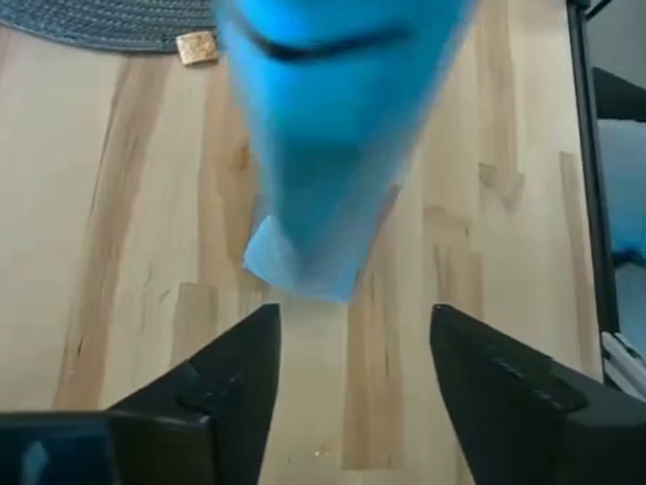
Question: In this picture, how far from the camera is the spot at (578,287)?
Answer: around 28.9 centimeters

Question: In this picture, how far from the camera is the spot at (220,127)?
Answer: around 22.5 centimeters

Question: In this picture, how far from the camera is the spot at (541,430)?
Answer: around 6.3 centimeters

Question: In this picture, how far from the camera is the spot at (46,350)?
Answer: around 17.9 centimeters

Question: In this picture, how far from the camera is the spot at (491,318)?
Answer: around 26.0 centimeters

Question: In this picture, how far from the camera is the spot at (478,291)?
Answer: around 26.0 centimeters

